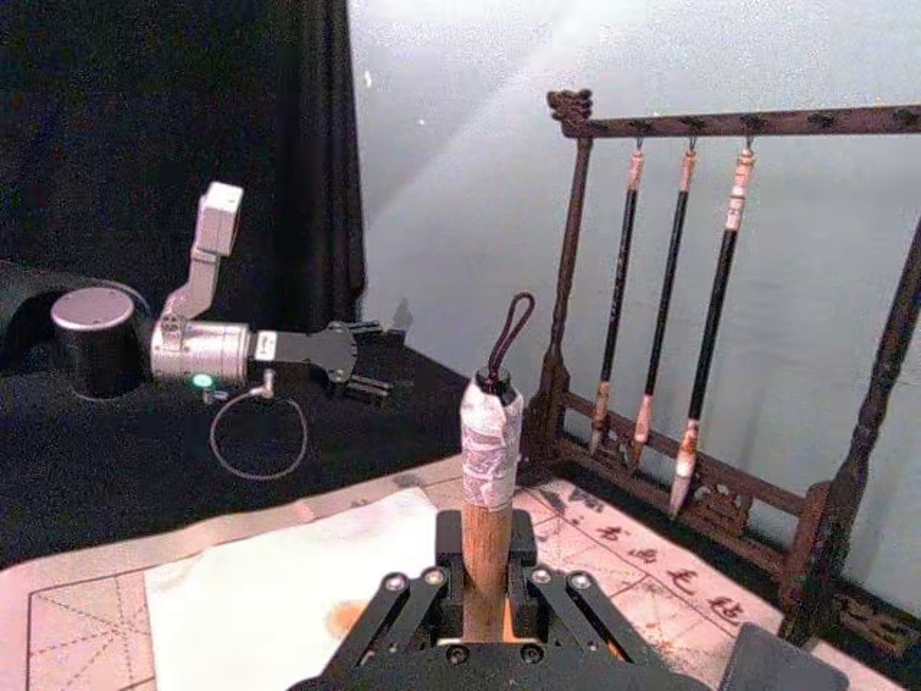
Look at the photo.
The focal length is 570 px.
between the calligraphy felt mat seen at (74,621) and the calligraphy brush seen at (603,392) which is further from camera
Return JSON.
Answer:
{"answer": "calligraphy brush"}
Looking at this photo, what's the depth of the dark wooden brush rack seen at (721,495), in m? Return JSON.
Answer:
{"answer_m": 0.410}
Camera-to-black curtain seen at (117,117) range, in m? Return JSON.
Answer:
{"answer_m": 0.897}
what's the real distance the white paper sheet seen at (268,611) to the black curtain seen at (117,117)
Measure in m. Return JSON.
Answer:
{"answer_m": 0.855}
